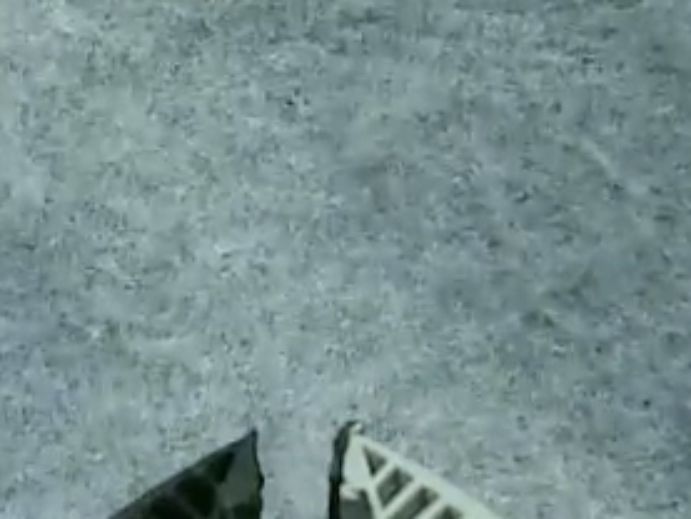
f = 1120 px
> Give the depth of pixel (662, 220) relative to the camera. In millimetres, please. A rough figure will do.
The photo places pixel (662, 220) at a depth of 198mm.
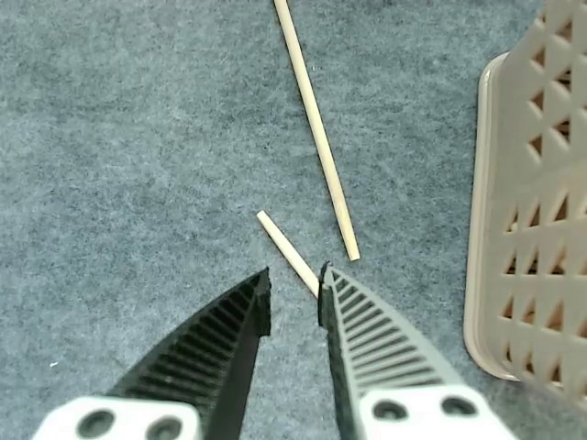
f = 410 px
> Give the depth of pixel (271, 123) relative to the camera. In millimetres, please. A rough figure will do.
The photo places pixel (271, 123) at a depth of 194mm.
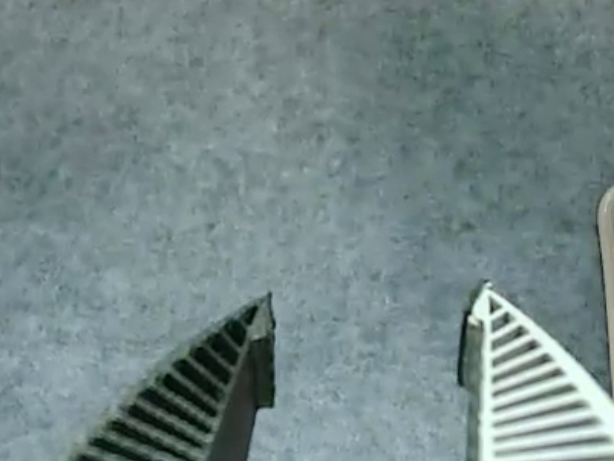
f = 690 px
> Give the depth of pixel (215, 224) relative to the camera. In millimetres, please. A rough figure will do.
The photo places pixel (215, 224) at a depth of 315mm.
